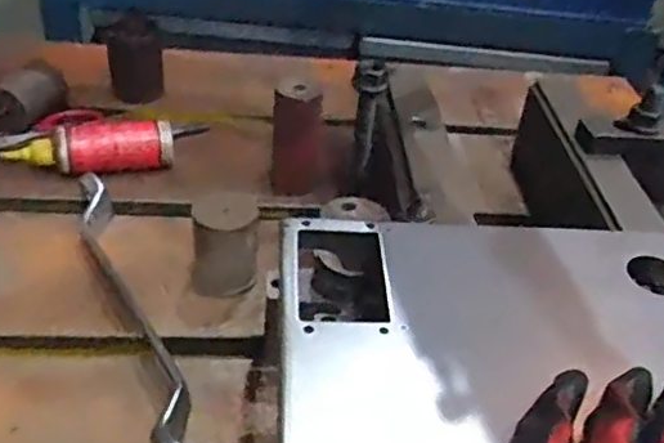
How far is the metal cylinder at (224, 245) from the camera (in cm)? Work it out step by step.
Edge pixels: (225, 192), (224, 297)
Physical size ≈ 7.5 cm
Apparent size = √((225 - 224)² + (297 - 192)²) = 105 px
Focal length ≈ 750 px
Distance = focal length × physical size / apparent size = 750 × 7.5 / 105 = 53.6 cm
